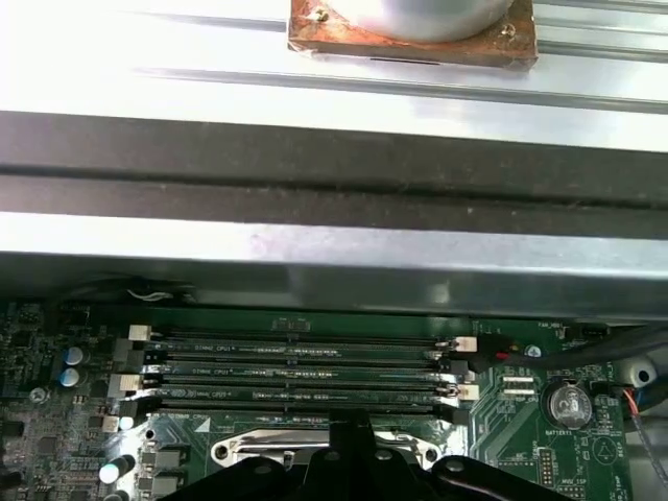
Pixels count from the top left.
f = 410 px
From the viewpoint of this shot, is the surface at <461, 27> under 11 centimetres away? -> Nope.
Can you tell if the surface at <124, 443> is more than 40 centimetres away from the camera? -> Nope.
between the surface at <121, 85> and the surface at <328, 325> which is further from camera -> Looks like the surface at <121, 85>.
What's the distance from my viewpoint to the surface at <605, 312>? -> It's 18.1 centimetres away.
Tell me the distance from the viewpoint to the surface at <125, 94>. -> It's 24.1 centimetres away.
Tell me the distance from the camera to the surface at <461, 125>. -> That's 25.6 centimetres.
